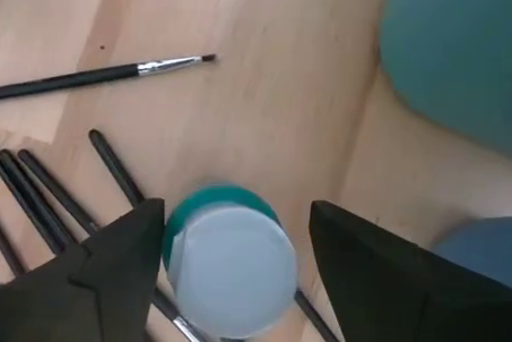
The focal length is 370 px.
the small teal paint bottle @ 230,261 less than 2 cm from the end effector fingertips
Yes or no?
no
